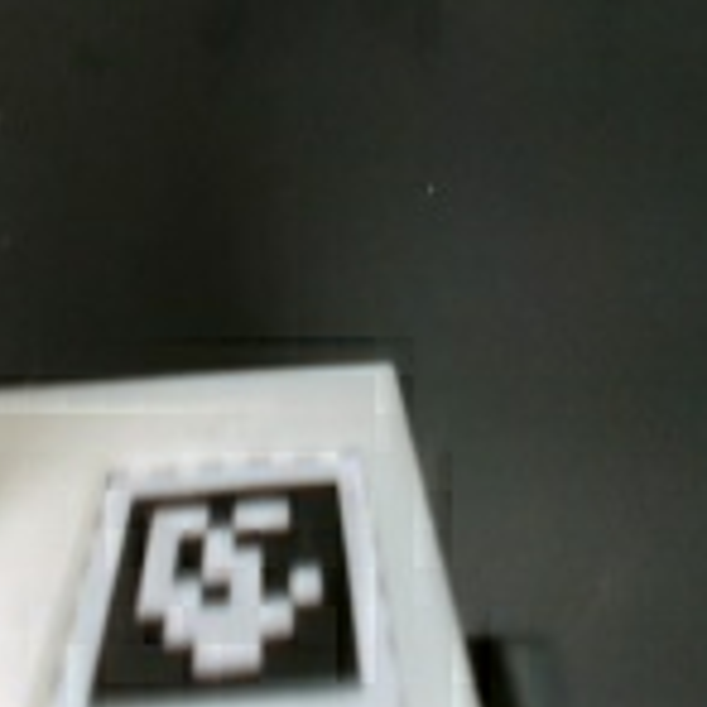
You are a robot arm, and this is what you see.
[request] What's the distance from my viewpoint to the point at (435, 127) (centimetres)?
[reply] 13.7 cm or so.
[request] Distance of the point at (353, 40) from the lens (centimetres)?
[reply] Estimated at 13.2 cm.
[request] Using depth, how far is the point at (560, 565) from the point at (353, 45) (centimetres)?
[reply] Estimated: 7.3 cm.
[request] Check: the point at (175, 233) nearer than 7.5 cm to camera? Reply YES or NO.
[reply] NO
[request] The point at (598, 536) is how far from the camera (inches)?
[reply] 6.2 in from the camera.
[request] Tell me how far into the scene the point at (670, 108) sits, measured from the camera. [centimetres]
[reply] 14.1 cm.
